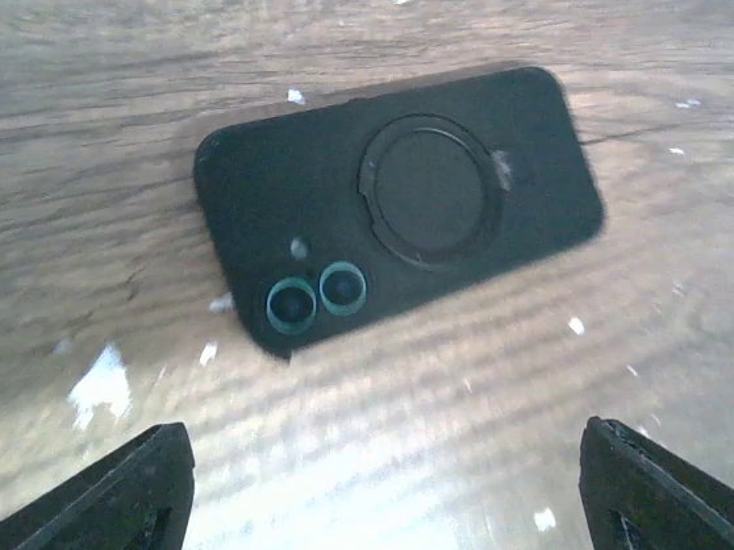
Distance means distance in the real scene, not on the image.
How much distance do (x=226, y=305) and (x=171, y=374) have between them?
27mm

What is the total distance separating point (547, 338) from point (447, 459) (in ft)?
0.209

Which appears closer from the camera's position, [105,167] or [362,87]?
[105,167]

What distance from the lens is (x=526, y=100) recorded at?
0.662 ft

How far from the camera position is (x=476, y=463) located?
0.194 metres

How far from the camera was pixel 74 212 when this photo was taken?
0.512ft

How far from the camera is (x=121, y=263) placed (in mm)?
159

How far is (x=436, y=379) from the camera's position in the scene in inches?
7.51

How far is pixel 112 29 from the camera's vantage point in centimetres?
16.4

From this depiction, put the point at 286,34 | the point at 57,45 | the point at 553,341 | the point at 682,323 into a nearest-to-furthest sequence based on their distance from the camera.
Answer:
the point at 57,45 < the point at 286,34 < the point at 553,341 < the point at 682,323

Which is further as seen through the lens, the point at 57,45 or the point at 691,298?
the point at 691,298

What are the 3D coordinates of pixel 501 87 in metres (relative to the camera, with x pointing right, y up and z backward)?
(0.053, 0.073, -0.198)

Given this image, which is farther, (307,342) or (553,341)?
(553,341)

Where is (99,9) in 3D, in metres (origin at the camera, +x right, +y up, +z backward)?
(-0.085, 0.084, -0.163)

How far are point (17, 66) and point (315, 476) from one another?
157 millimetres

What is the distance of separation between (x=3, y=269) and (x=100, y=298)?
2.7cm

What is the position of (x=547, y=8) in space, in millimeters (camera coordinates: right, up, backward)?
(80, 118, -223)

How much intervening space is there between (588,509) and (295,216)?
116mm

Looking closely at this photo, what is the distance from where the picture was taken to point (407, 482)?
18.4 cm

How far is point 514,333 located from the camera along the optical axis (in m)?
0.203

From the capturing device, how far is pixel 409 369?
188mm

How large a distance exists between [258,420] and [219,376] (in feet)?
0.063

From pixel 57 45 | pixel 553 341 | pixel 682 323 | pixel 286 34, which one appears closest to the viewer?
pixel 57 45
